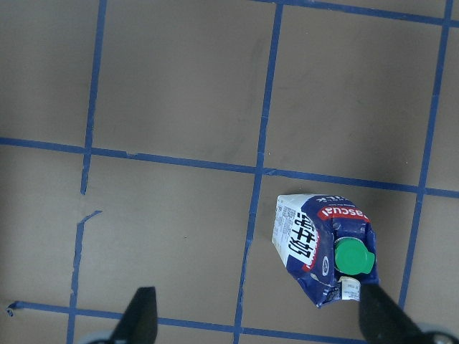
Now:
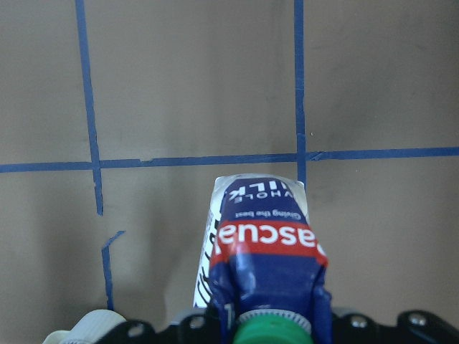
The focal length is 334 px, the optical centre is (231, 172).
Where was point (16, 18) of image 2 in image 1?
[45, 21]
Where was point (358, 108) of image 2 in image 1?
[307, 139]
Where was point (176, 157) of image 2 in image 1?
[157, 155]
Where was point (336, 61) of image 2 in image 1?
[295, 101]
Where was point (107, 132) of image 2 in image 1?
[103, 125]
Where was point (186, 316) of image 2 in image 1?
on the gripper
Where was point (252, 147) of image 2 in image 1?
[220, 157]
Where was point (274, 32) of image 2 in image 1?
[251, 71]
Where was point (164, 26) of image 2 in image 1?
[166, 50]
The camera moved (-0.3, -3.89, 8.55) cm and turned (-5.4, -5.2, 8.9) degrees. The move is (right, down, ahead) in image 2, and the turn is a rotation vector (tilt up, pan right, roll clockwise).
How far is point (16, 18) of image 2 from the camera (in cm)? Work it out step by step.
Match in image 1: (45, 21)
Lens distortion: small
Without the rotation = (45, 21) rotated by (5.4, 5.2, -8.9) degrees = (53, 19)
Shift in x = 53 - 16 = 37 px
Pixels from centre = 53 - 231 = -178 px
Depth = (focal length * move right - pixels from centre * move ahead) / shift = (334 * (-0.3) - (-178) * 8.55) / 37 = (-100.2 - (-1521.9)) / 37 = 1421.7 / 37 = 38.4 cm
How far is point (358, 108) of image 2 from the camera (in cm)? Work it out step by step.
Match in image 1: (307, 139)
Lens distortion: small
Without the rotation = (307, 139) rotated by (5.4, 5.2, -8.9) degrees = (332, 91)
Shift in x = 332 - 358 = -26 px
Pixels from centre = 332 - 231 = 101 px
Depth = (focal length * move right - pixels from centre * move ahead) / shift = (334 * (-0.3) - 101 * 8.55) / (-26) = (-100.2 - 863.55) / (-26) = -963.75 / (-26) = 37.1 cm
